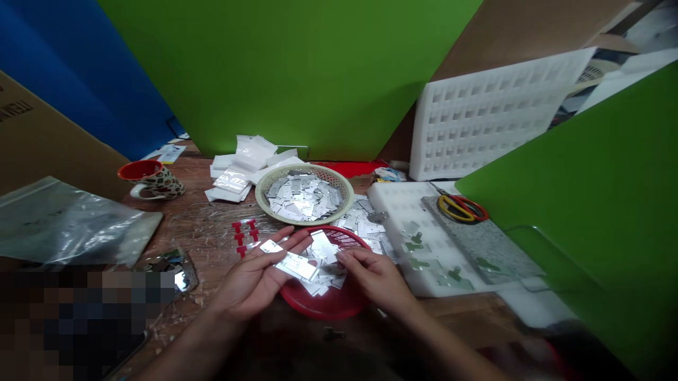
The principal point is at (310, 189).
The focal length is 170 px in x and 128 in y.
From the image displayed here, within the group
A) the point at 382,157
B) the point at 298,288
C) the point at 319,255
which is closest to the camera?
the point at 298,288

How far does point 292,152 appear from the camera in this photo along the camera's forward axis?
545mm

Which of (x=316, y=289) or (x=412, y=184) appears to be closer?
(x=316, y=289)

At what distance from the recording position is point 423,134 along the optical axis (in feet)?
1.459

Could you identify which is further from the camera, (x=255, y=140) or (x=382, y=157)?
(x=382, y=157)

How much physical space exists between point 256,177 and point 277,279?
0.346 meters

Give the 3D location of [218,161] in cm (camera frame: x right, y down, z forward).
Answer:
(-27.6, -11.2, 49.9)

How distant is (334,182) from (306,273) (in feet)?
1.003

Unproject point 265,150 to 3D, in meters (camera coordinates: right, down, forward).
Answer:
(-0.136, -0.155, 0.498)

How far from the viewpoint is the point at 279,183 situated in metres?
0.448

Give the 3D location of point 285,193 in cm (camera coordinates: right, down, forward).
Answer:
(-6.4, 1.6, 42.4)

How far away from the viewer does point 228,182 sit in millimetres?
461

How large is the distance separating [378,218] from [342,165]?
290 millimetres

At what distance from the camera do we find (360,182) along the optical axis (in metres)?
0.568

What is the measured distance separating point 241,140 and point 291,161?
16.2 cm

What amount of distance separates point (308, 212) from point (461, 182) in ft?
1.460

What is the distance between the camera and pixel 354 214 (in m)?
0.455

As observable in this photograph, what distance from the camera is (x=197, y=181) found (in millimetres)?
499

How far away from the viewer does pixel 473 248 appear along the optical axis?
34.6cm

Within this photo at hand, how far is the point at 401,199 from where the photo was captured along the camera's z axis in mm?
451

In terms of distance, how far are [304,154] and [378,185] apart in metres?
0.279

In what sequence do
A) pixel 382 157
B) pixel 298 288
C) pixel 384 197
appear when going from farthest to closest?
1. pixel 382 157
2. pixel 384 197
3. pixel 298 288
